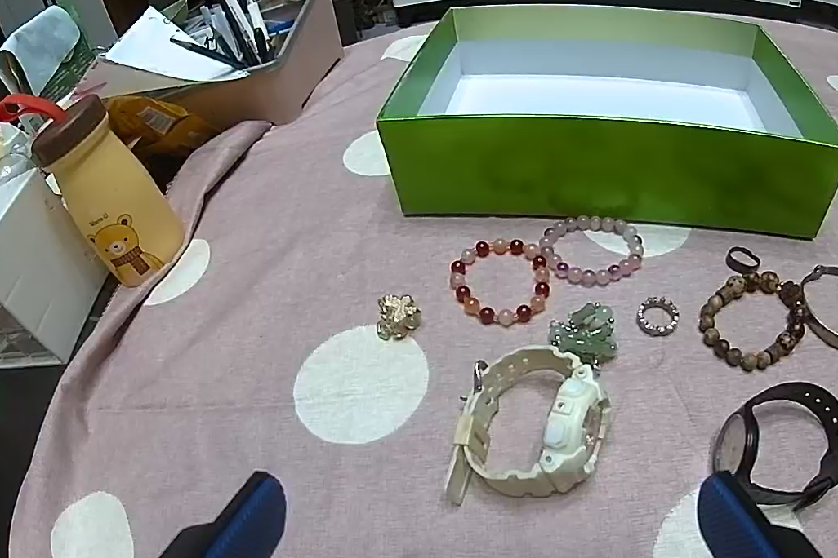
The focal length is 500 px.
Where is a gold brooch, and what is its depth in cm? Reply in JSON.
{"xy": [400, 316], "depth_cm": 25.5}
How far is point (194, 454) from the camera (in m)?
0.231
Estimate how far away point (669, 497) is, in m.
0.200
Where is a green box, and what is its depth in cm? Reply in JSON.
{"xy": [469, 117], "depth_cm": 25.3}
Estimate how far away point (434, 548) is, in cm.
19.8
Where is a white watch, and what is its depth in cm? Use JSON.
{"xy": [577, 423], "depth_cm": 18.4}
